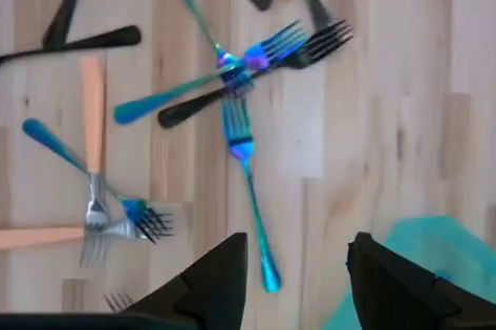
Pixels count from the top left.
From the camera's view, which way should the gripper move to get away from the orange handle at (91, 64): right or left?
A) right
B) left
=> A)
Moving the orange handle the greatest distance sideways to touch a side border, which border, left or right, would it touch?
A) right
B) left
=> A)
